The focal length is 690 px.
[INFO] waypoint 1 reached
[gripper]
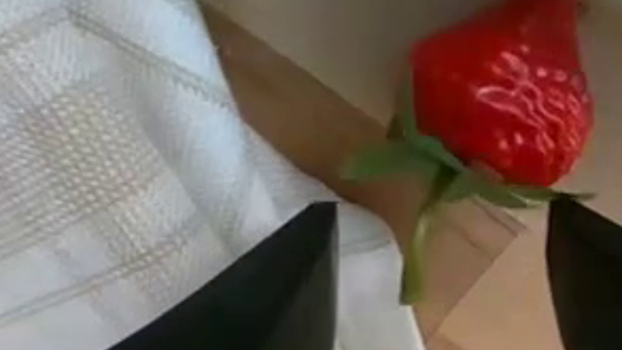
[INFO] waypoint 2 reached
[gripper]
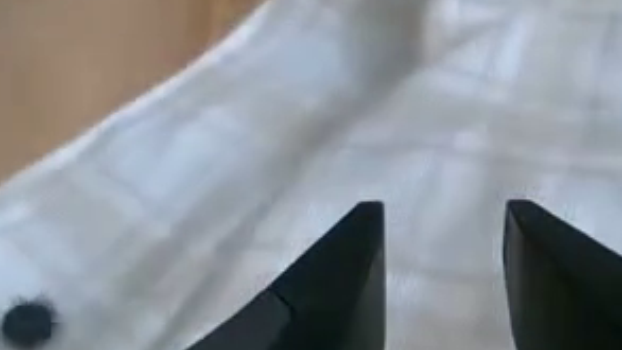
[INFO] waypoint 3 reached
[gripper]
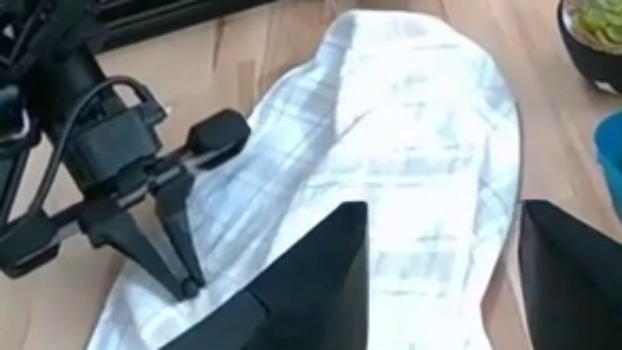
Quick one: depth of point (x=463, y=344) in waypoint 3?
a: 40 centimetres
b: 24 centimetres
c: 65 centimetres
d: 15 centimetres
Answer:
a: 40 centimetres
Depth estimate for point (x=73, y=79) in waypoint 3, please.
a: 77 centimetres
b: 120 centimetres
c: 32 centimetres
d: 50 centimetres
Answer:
d: 50 centimetres
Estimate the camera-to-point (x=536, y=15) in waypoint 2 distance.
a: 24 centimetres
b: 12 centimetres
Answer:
a: 24 centimetres
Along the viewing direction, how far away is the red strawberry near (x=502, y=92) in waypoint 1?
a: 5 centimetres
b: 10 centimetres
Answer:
b: 10 centimetres
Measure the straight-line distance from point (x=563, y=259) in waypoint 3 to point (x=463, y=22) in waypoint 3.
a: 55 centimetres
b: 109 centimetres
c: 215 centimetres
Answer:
a: 55 centimetres
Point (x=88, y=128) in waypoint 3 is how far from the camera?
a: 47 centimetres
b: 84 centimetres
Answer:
a: 47 centimetres
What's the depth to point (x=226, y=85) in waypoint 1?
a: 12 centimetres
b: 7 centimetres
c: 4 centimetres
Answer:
a: 12 centimetres
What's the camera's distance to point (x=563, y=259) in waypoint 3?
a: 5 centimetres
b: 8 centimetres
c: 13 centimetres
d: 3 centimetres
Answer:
b: 8 centimetres
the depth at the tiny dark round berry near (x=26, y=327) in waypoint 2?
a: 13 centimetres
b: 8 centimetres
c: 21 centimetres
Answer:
c: 21 centimetres
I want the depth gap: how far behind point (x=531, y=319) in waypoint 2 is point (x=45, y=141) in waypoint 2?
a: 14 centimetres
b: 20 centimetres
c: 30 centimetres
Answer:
b: 20 centimetres
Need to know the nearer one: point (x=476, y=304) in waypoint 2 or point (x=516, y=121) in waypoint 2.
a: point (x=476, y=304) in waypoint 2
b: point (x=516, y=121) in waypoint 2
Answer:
a: point (x=476, y=304) in waypoint 2
